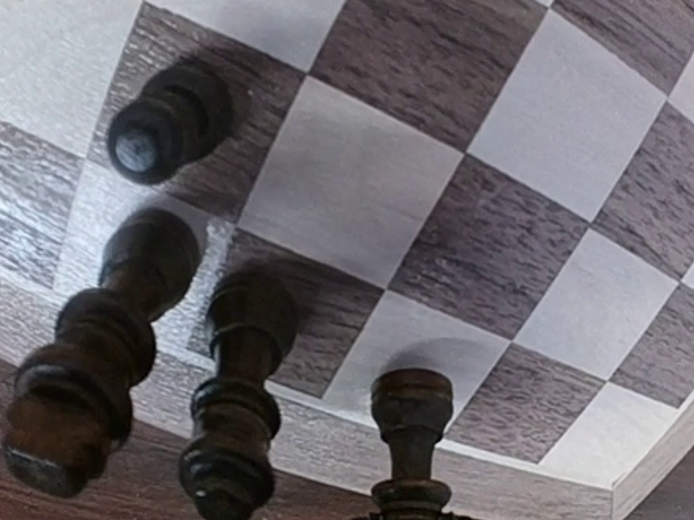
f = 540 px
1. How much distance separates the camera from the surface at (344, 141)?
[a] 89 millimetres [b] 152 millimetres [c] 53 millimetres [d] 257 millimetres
a
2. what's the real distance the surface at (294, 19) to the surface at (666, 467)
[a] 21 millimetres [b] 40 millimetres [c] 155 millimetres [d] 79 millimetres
c
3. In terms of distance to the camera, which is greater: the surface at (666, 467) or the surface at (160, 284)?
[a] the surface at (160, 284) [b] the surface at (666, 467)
b
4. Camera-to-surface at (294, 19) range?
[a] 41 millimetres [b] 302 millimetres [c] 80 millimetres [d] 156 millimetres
c
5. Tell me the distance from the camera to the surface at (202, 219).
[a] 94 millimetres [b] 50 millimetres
a
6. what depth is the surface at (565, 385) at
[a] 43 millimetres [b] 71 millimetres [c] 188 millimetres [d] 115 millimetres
d
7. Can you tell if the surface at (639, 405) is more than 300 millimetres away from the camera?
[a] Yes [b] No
b
